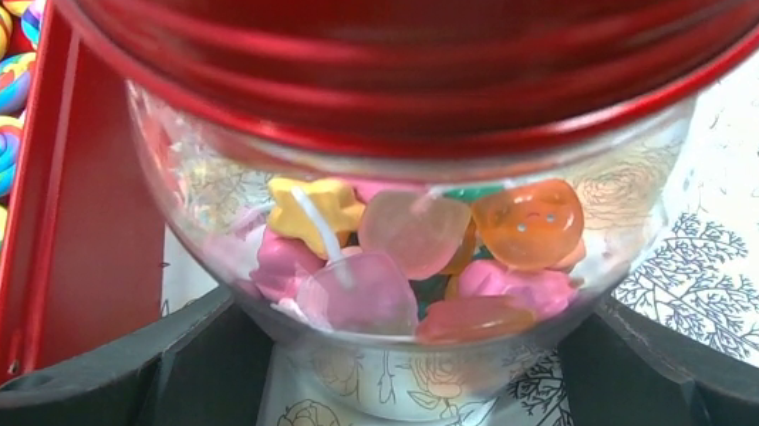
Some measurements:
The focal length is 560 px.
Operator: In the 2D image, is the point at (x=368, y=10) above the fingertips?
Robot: yes
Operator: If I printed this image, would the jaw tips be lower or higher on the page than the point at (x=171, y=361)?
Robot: higher
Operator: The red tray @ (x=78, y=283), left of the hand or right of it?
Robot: left
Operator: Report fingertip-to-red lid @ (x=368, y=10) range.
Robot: 11.2cm
